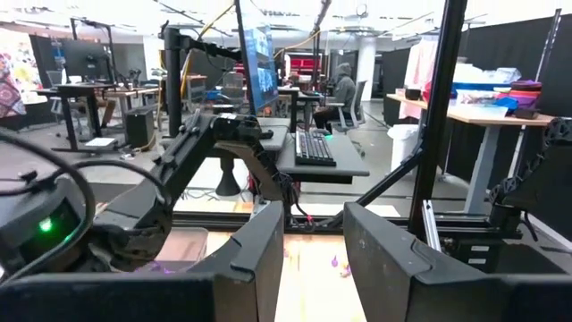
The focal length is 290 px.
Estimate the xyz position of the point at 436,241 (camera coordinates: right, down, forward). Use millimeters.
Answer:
(350, 185, 680)

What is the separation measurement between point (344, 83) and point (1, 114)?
512.9 cm

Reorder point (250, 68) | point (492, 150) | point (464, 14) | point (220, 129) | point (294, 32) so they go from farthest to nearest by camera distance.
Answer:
point (294, 32) → point (492, 150) → point (250, 68) → point (464, 14) → point (220, 129)

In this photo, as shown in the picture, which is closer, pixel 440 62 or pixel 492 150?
pixel 440 62

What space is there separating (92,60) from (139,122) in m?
0.976

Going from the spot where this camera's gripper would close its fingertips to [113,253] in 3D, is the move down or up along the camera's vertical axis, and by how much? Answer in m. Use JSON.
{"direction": "down", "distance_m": 0.072}

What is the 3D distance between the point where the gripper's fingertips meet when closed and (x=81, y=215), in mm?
257

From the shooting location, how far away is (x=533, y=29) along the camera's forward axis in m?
2.449

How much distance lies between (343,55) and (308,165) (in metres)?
4.327

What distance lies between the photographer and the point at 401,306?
6.4cm

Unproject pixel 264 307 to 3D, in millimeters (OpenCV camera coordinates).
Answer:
(-6, 33, 66)

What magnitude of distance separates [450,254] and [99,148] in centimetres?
441.7

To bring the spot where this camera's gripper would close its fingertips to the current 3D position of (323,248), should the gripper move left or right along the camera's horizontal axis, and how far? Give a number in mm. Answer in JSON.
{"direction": "right", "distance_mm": 73}

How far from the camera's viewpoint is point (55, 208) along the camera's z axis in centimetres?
23.6

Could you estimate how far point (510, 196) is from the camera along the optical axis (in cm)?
71.7

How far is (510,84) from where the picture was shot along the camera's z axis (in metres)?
2.086

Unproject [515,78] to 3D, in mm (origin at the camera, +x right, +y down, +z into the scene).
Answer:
(1754, -660, 2214)

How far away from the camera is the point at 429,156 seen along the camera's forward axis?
0.688m

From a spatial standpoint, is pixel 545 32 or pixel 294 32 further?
pixel 294 32

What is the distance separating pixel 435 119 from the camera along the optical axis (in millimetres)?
659

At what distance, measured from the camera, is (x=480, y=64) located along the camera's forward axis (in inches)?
117.34

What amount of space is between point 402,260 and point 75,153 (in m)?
4.810

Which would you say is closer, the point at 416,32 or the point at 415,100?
the point at 415,100

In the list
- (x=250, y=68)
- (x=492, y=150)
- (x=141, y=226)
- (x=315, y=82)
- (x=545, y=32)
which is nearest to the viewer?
(x=141, y=226)

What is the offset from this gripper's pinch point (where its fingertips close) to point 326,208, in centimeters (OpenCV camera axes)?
(10.5, 11.7, 76.7)

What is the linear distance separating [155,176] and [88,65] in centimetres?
443.5

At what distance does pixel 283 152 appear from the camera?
1198 millimetres
